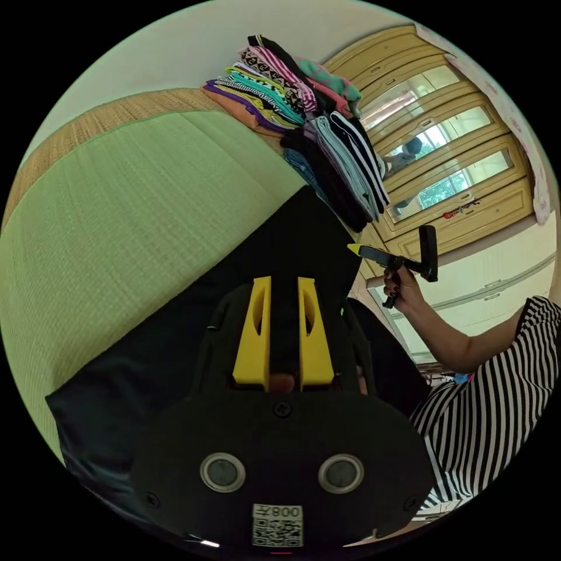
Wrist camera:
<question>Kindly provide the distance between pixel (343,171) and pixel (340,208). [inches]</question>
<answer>5.8 in</answer>
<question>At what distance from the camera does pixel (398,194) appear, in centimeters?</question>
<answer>117.3 cm</answer>
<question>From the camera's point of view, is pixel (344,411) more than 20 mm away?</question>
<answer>yes</answer>
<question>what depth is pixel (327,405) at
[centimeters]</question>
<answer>4.8 cm</answer>
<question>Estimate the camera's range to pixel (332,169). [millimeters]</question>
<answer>497 mm</answer>
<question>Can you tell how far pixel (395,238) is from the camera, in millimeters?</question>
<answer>1466 mm</answer>
